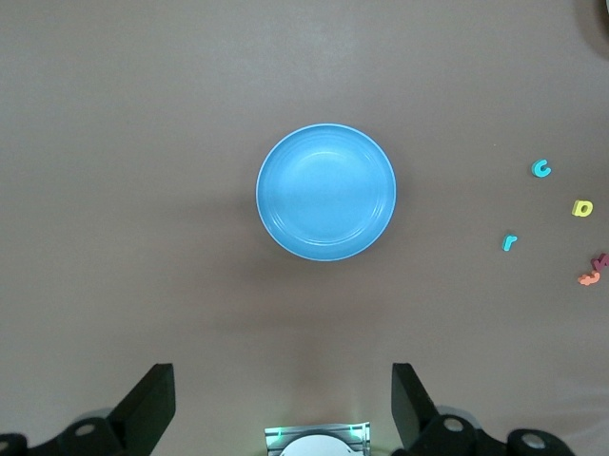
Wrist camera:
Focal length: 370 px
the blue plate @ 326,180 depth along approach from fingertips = 38.1 cm
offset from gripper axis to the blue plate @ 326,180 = 3.8 cm to the right / 10.5 cm up
